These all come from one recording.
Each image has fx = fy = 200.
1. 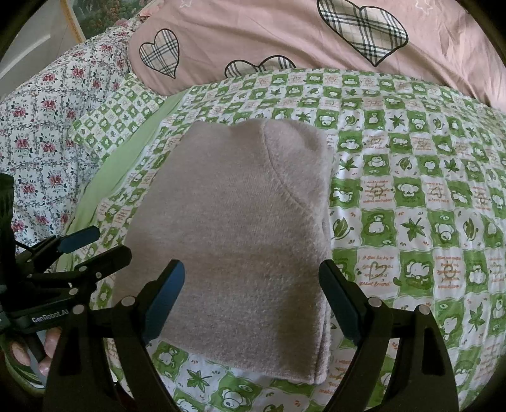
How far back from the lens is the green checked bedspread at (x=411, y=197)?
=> approximately 16.3 cm
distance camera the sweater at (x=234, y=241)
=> approximately 15.7 cm
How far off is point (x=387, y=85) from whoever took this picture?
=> approximately 27.0 cm
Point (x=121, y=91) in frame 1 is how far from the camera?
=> approximately 51.2 cm
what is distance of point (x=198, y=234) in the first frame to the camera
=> approximately 16.9 cm
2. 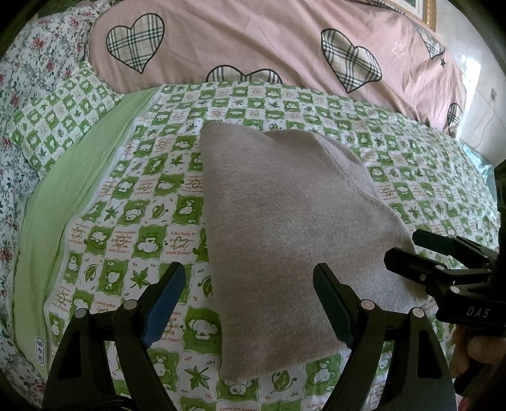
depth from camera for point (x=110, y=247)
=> approximately 20.3 cm
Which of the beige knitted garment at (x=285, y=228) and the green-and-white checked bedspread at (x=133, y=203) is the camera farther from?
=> the green-and-white checked bedspread
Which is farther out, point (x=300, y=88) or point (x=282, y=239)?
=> point (x=300, y=88)
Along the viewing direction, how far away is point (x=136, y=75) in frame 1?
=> approximately 55.2 cm
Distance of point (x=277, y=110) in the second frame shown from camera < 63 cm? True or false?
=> true
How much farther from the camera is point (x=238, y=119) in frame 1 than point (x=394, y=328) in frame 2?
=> 30.4 cm
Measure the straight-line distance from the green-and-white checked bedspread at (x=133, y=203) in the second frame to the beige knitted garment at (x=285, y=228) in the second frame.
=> approximately 22.0 cm
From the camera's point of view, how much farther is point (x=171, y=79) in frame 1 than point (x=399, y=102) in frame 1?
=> approximately 31.2 cm
